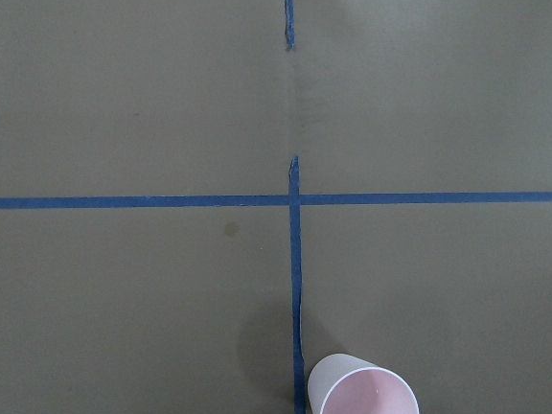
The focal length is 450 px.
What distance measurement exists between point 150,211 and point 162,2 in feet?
0.64

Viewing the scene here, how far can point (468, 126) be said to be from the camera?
45.0cm

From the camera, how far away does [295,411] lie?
0.40 m

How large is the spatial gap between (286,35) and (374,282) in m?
0.25

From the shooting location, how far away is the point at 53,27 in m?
0.40

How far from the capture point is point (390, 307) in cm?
42.2

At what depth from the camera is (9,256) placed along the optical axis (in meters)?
0.38

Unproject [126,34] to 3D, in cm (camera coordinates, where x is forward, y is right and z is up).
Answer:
(40.7, -13.7, 15.8)

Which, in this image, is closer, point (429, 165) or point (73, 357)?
point (73, 357)

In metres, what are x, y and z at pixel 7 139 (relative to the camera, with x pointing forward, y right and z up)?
(0.384, -0.233, 0.059)

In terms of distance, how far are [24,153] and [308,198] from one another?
254 millimetres

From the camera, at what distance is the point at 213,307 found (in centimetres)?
39.8

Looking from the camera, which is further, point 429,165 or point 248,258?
point 429,165

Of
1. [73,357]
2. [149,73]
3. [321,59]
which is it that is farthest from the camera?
[321,59]

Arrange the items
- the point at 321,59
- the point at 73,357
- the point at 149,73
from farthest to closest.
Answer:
the point at 321,59 → the point at 149,73 → the point at 73,357

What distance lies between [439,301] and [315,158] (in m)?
0.18

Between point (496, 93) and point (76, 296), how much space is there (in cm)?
44.9

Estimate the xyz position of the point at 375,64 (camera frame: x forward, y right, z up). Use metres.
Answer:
(0.441, 0.098, 0.141)

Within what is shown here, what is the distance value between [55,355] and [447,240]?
37.0 centimetres

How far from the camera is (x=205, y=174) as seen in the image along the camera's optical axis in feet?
1.33

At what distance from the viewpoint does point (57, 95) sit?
0.39m

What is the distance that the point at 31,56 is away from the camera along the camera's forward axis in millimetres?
393

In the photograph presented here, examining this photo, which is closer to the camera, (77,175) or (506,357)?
(77,175)
